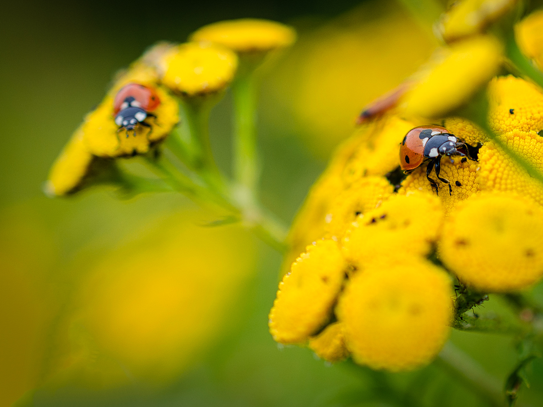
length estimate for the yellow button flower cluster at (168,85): 34 mm
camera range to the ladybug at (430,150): 59 mm
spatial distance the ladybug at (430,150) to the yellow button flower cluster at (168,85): 35 mm
